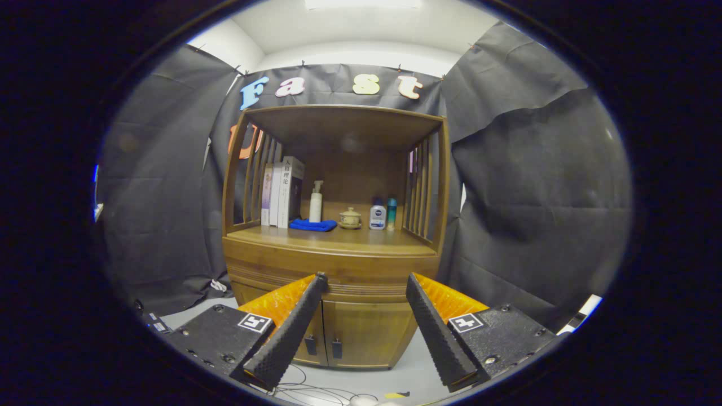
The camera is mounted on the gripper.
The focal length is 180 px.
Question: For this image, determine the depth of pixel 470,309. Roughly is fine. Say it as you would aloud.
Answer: eight centimetres

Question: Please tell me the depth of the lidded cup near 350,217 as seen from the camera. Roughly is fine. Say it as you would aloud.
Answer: sixty-seven centimetres

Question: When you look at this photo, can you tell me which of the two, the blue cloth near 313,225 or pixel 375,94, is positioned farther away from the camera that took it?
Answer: pixel 375,94

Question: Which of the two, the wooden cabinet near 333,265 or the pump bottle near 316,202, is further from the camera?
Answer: the pump bottle

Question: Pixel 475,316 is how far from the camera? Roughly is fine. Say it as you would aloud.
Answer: six centimetres

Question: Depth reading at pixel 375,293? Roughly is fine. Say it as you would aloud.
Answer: thirty-nine centimetres

